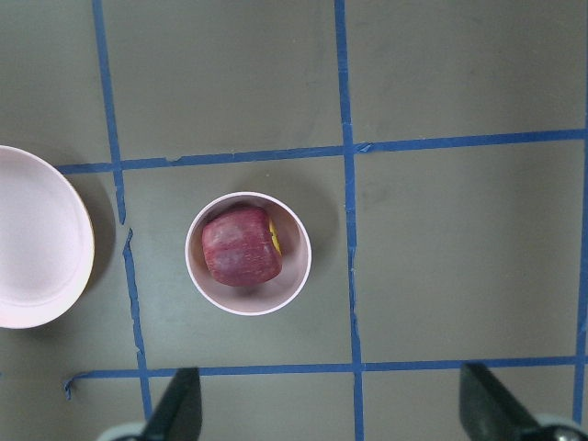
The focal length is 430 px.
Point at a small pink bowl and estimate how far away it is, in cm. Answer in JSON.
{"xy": [260, 299], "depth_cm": 43.0}
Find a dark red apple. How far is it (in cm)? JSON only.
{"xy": [240, 239], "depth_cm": 38.7}
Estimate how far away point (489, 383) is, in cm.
12.9
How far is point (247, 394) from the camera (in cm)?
48.4
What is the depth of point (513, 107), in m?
0.413
